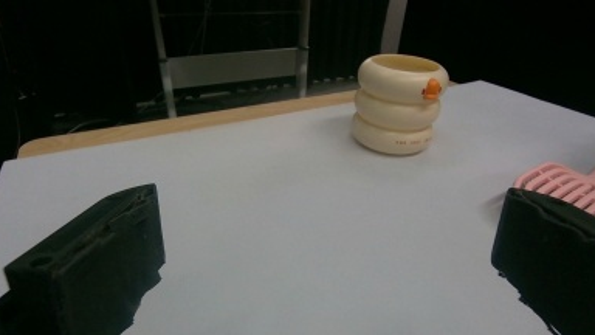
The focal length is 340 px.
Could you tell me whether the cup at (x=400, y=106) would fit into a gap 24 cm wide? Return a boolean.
true
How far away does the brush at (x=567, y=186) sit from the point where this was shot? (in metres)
Its depth is about 0.305 m.
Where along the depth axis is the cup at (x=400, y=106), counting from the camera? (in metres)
Around 0.370 m.
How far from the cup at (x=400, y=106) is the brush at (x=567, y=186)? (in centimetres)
approx 17.3 cm
